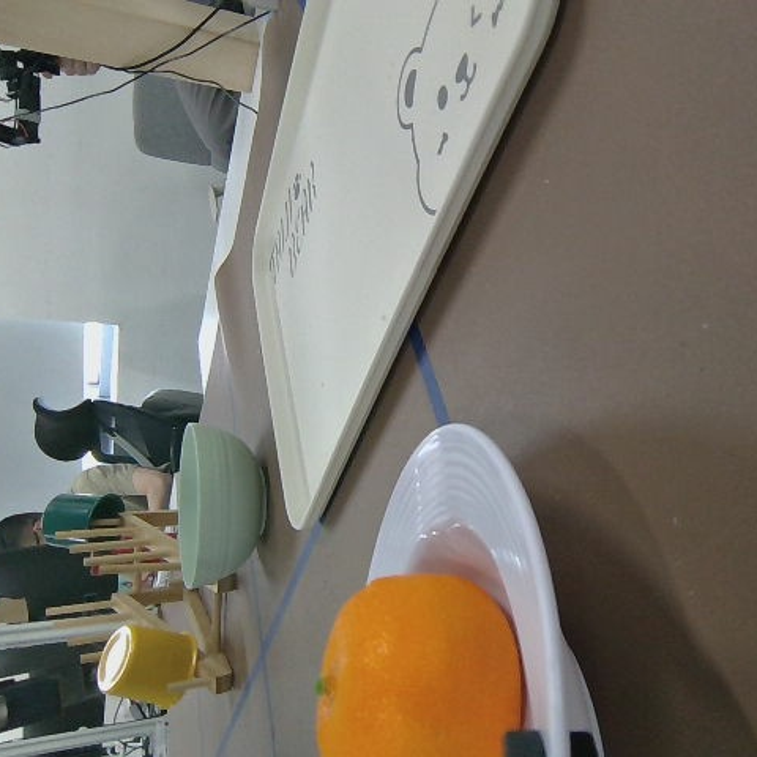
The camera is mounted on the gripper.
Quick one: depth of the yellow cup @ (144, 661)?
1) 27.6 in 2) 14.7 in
1

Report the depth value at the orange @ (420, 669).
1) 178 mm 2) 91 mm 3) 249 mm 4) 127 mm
1

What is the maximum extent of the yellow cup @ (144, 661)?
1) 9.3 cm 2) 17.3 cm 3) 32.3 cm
1

